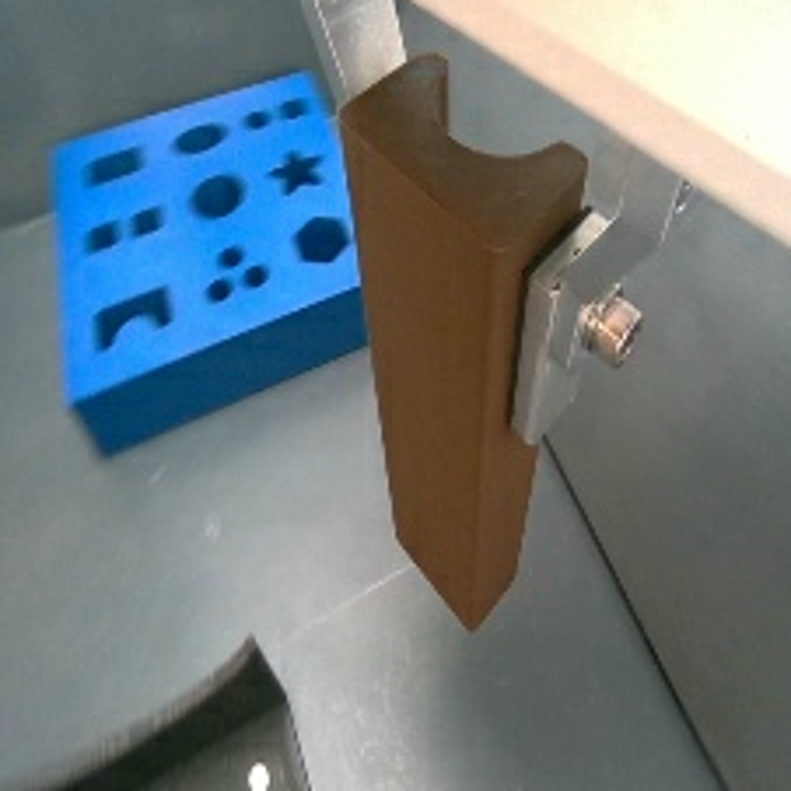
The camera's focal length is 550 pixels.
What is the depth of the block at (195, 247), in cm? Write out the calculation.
Actual size: about 22.7 cm
Edges: (157, 118), (240, 396)
Size in pixels = sqrt((240 - 157)^2 + (396 - 118)^2) = 290 px
Distance from the camera = focal length * actual size / size in pixels = 550 * 22.7 / 290 = 43.1 cm
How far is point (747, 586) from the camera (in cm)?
29.5
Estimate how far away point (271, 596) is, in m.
0.35
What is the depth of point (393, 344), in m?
0.15
